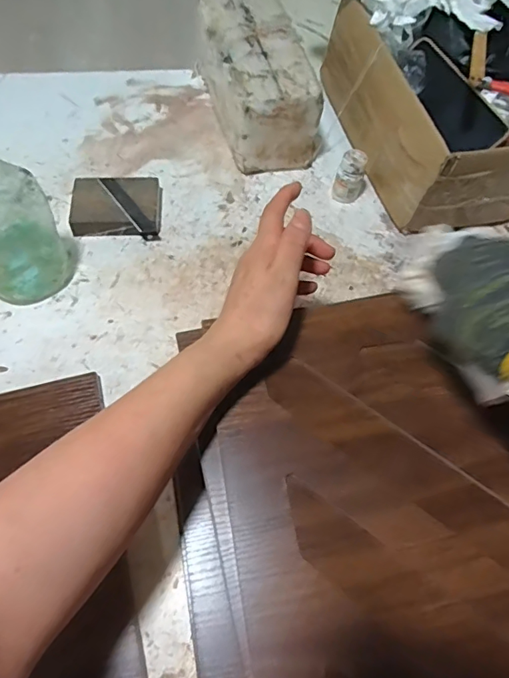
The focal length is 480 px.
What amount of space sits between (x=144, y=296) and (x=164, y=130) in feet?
0.870

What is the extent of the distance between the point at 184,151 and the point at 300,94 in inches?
7.05

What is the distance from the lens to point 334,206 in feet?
1.997

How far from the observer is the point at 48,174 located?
602 millimetres

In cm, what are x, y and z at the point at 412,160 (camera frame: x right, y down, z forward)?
(17.6, -19.9, 53.5)

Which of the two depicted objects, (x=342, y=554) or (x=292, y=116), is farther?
(x=292, y=116)

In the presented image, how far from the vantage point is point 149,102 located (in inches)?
26.30

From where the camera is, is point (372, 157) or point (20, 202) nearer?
point (20, 202)

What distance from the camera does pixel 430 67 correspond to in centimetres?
54.7

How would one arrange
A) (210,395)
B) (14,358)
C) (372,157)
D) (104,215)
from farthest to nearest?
(372,157), (104,215), (14,358), (210,395)

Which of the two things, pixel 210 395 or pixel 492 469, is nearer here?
pixel 210 395

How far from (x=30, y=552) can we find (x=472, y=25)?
25.16 inches

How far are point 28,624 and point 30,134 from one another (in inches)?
23.87

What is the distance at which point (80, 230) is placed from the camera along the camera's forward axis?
55.7 cm

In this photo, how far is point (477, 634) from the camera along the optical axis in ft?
1.005

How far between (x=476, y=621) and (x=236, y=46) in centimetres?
61.2

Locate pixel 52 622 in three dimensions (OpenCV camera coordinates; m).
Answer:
(-0.101, 0.142, 0.240)

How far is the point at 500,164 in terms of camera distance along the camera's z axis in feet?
1.666

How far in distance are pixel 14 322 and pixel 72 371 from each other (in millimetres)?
88

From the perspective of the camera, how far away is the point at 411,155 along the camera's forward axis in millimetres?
534

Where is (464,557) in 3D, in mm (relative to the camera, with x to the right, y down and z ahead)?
(142, 148, 325)

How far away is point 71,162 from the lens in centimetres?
61.4

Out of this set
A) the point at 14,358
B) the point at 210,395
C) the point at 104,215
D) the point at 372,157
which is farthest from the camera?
the point at 372,157
